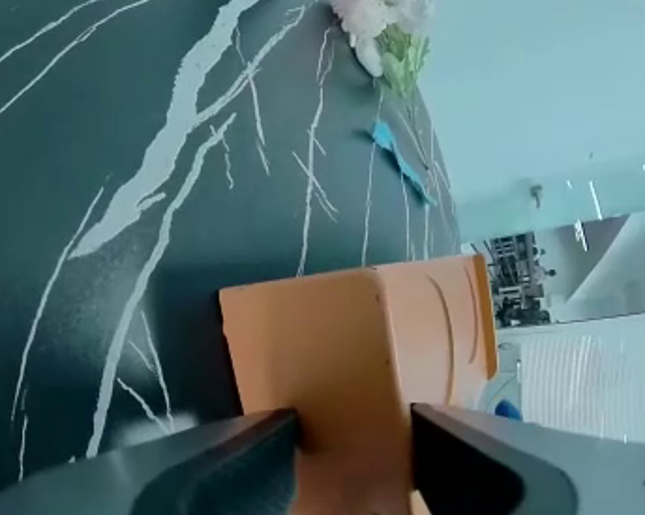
[request] Say which is nearer to the lens: the surface at <434, 113> or the surface at <287, 272>.
[reply] the surface at <287, 272>
[request] Say which is nearer to the lens: the surface at <501, 298> or the surface at <214, 274>.
[reply] the surface at <214, 274>
[request] Say which is nearer to the lens: the surface at <246, 454> or the surface at <233, 412>.
[reply] the surface at <246, 454>
[request] Is the surface at <533, 367> less than 60 in out from the lens?
[reply] nope
[request] Give the 3D distance separating the surface at <434, 113> and the surface at <214, 274>. A rough figure will do.
[reply] 56 in
